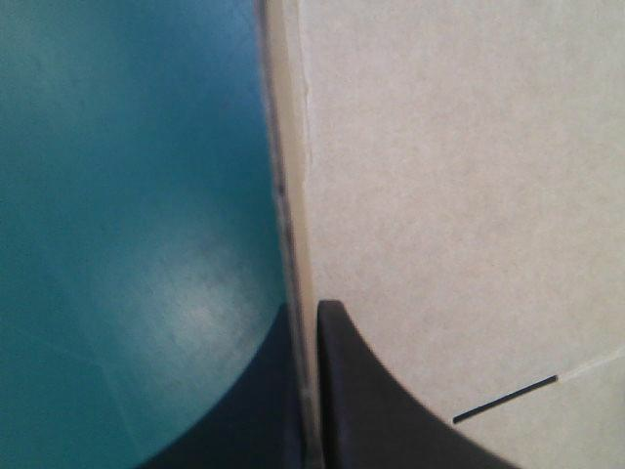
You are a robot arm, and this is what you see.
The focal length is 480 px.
Q1. Along the viewing direction, how far away is the surface at x=174, y=157?
A. 133 mm
B. 246 mm
C. 72 mm
A1. B. 246 mm

Q2. How far away does the surface at x=99, y=208 sit from the point where this was shot?
A. 40 mm
B. 136 mm
C. 74 mm
D. 251 mm
A2. D. 251 mm

Q3. From this vantage point, how far off is the surface at x=77, y=303?
A. 510 mm
B. 259 mm
A3. B. 259 mm

